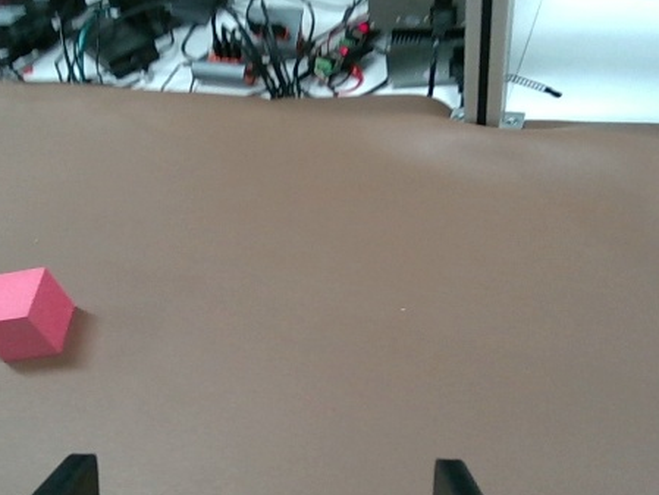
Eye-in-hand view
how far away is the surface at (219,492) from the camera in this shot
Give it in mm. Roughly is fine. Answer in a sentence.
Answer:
The surface at (219,492) is at a depth of 402 mm.
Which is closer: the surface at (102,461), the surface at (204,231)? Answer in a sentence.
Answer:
The nearer to the camera, of the surface at (102,461) and the surface at (204,231), is the surface at (102,461).
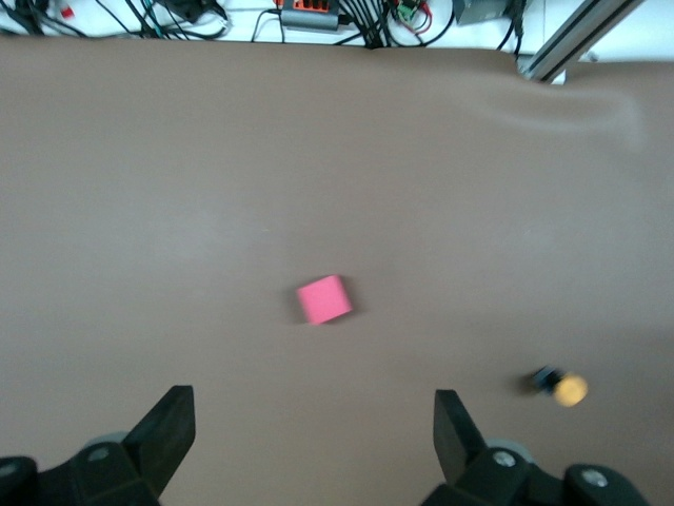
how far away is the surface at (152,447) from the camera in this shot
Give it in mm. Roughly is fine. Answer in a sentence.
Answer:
The surface at (152,447) is at a depth of 119 mm.
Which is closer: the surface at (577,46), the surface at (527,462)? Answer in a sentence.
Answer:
The nearer to the camera, of the surface at (577,46) and the surface at (527,462), is the surface at (527,462).
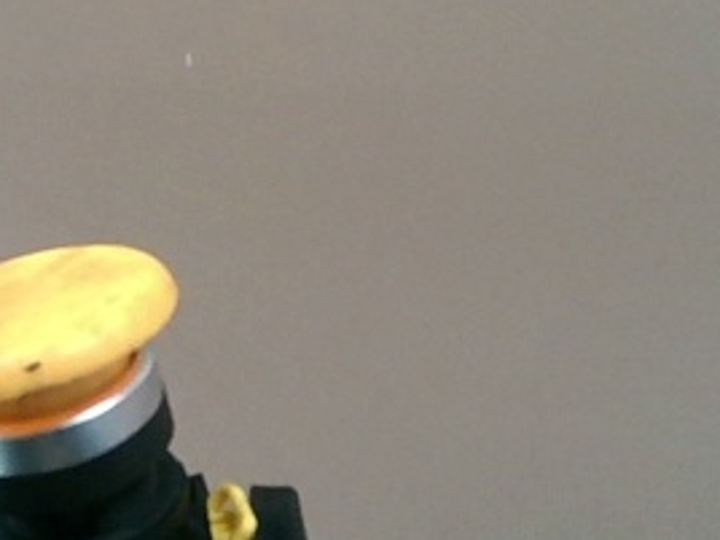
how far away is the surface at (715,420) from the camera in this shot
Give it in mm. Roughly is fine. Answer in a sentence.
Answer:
The surface at (715,420) is at a depth of 239 mm.
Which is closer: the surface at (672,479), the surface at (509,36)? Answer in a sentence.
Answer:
The nearer to the camera, of the surface at (672,479) and the surface at (509,36), is the surface at (672,479).
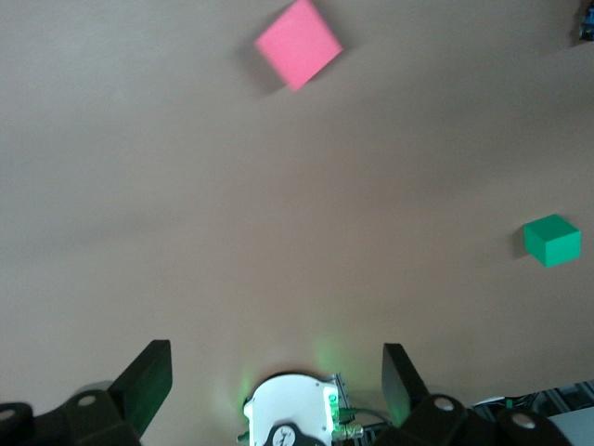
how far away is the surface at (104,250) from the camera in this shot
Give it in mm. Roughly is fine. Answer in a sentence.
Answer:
The surface at (104,250) is at a depth of 506 mm.
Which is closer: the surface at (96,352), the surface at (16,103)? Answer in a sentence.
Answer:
The nearer to the camera, of the surface at (96,352) and the surface at (16,103), is the surface at (16,103).
